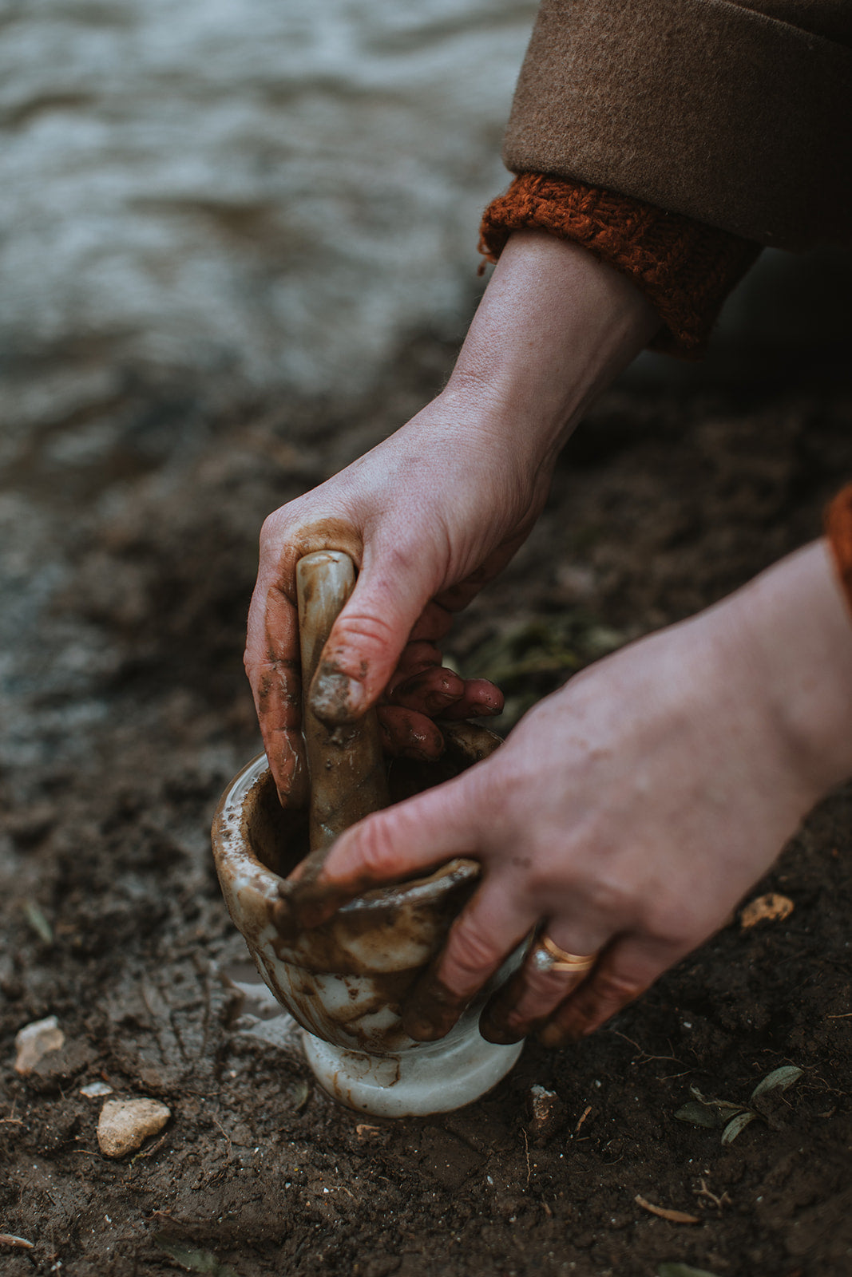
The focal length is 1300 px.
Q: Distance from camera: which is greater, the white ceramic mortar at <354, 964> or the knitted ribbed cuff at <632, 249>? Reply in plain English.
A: Between the white ceramic mortar at <354, 964> and the knitted ribbed cuff at <632, 249>, the more distant from the lens is the knitted ribbed cuff.
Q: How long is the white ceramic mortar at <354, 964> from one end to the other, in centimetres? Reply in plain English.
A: The length of the white ceramic mortar at <354, 964> is about 12.5 cm.
